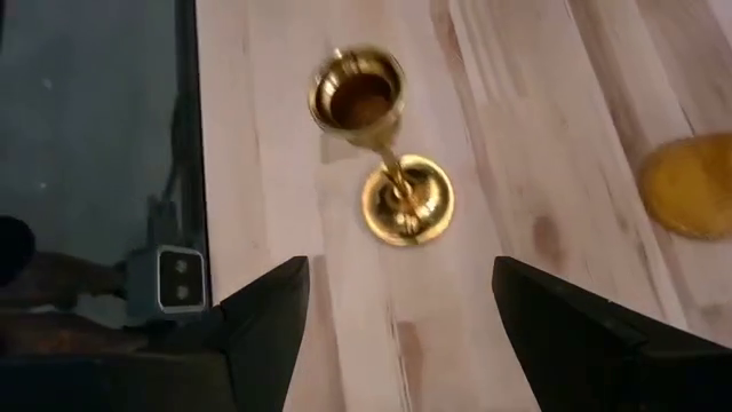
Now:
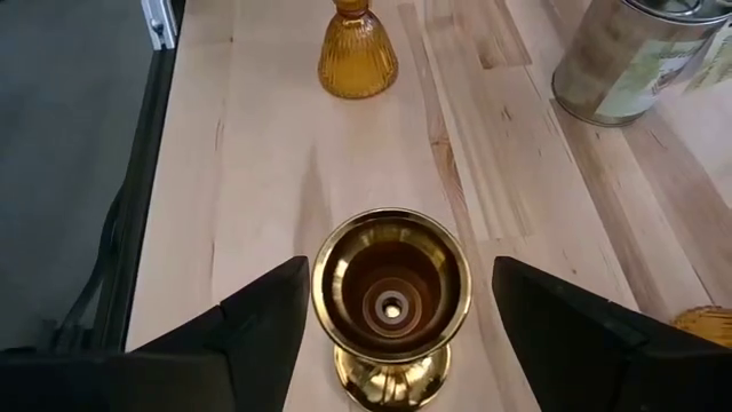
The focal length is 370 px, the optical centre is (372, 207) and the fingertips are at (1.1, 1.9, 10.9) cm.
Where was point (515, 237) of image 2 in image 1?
[512, 100]
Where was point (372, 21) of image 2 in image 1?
out of view
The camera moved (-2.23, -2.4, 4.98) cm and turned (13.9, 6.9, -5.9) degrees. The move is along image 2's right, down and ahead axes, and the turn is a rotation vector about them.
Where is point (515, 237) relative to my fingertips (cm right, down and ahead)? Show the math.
Same point in image 1: (512, 100)
Lens distortion: small
Without the rotation = (512, 100) rotated by (-13.9, -6.9, 5.9) degrees = (464, 206)
Disparity in x = 464 - 515 = -51 px
Pixels from centre = 464 - 372 = 92 px
Depth = (focal length · move right - pixels from centre · move ahead) / disparity = (370 · (-2.23) - 92 · 4.98) / (-51) = (-825.1 - 458.16) / (-51) = -1283.26 / (-51) = 25.2 cm
Right of the camera = (x - centre x) · depth / focal length = (515 - 372) · 25.2 / 370 = 9.7 cm
Down from the camera = (y - centre y) · depth / focal length = (237 - 207) · 25.2 / 370 = 2.0 cm
Offset = (right, down, depth) - fingertips = (9.7, 2.0, 25.2) - (1.1, 1.9, 10.9) = (8.6, 0.1, 14.3) cm
Is that point where the fingertips would close? no
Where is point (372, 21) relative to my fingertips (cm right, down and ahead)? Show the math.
Same point in image 1: out of view, so can't triangulate
Estimated depth ≈ 28.8 cm
Right of the camera = (x - centre x) · depth / focal length = (372 - 372) · 28.8 / 370 = 0.0 cm
Down from the camera = (y - centre y) · depth / focal length = (21 - 207) · 28.8 / 370 = -14.5 cm
Offset = (right, down, depth) - fingertips = (0.0, -14.5, 28.8) - (1.1, 1.9, 10.9) = (-1.1, -16.4, 17.9) cm
Is that point where the fingertips would close? no
